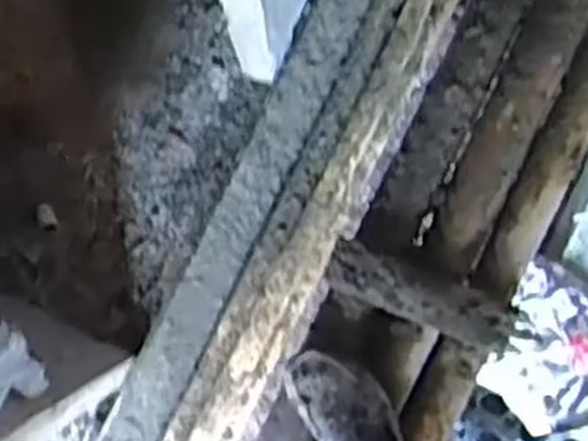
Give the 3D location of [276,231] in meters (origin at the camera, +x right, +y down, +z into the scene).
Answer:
(-0.053, 0.033, 2.645)

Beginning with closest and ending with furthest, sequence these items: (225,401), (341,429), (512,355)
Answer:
(341,429) < (512,355) < (225,401)

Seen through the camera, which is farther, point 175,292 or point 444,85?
point 175,292

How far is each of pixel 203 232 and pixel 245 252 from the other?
14.9 centimetres

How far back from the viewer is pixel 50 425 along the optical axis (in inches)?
69.66

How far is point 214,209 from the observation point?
271.5 centimetres

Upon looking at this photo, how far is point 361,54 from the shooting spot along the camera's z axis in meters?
2.68

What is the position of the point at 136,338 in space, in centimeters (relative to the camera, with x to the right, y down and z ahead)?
(-46.9, 35.0, 265.7)

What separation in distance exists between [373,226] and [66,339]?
1.63 meters

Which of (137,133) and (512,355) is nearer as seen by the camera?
(512,355)

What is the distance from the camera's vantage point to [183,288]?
8.583 feet

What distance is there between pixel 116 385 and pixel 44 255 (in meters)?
0.48

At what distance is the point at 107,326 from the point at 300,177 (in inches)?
28.30

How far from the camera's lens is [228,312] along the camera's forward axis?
2.63 meters

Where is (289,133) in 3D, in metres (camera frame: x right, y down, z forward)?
(-0.017, -0.257, 2.688)

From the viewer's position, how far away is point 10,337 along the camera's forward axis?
1.65 metres

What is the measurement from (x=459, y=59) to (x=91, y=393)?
5.746 feet

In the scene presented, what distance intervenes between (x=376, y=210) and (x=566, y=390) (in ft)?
2.95

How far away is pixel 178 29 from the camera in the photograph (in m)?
2.74

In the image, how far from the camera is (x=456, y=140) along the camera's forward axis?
1.24 metres

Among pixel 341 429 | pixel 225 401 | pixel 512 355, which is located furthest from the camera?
pixel 225 401

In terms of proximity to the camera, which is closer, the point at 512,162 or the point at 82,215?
the point at 512,162

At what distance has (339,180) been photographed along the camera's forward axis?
8.639 feet
